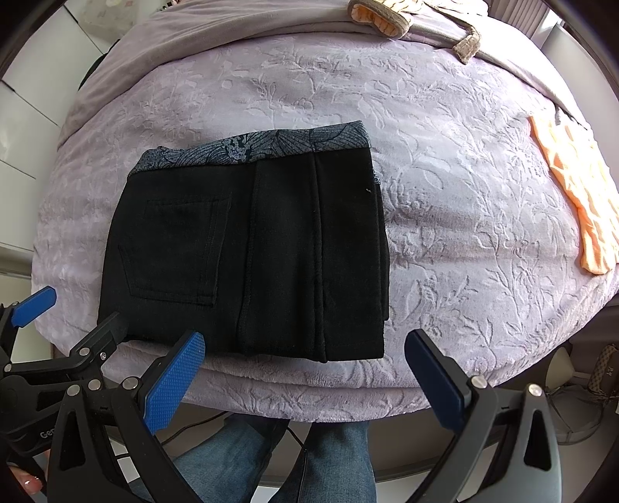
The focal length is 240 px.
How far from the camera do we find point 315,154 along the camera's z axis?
0.175m

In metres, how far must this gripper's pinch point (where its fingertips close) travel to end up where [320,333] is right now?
0.026

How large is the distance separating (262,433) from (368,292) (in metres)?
0.427

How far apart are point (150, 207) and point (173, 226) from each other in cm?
3.7

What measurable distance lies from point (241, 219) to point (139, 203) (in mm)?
117

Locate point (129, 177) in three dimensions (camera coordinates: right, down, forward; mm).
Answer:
(-192, -95, 197)

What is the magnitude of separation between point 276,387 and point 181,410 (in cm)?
90.3

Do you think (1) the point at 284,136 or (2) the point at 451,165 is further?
(2) the point at 451,165

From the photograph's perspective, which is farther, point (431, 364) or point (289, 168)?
point (289, 168)

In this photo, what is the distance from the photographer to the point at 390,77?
0.872 ft

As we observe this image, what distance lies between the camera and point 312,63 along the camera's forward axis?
0.271 meters

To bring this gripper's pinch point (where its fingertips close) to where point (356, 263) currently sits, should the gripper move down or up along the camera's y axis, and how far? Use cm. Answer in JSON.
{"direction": "up", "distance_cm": 3.6}

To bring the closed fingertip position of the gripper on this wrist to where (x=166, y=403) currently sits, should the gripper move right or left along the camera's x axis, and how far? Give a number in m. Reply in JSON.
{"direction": "left", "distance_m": 0.054}

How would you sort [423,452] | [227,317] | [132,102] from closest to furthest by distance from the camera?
[227,317], [132,102], [423,452]

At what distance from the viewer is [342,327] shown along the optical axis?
0.153m

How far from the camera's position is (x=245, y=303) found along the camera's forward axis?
0.166 m

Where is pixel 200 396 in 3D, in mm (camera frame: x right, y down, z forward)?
(-113, 144, 212)

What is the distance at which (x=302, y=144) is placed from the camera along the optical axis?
17.8 centimetres

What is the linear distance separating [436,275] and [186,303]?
0.788 ft

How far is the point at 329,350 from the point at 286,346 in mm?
29

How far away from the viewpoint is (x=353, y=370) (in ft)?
0.618

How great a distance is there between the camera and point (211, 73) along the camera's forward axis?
0.289 meters

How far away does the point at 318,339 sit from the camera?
5.95 inches

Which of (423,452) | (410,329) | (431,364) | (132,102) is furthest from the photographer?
(423,452)

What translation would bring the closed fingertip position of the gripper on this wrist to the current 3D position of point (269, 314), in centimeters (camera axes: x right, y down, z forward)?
(-2.6, -0.1, 3.2)

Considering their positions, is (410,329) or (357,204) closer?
(357,204)

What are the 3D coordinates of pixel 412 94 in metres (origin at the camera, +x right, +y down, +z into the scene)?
(0.163, -0.255, 0.264)
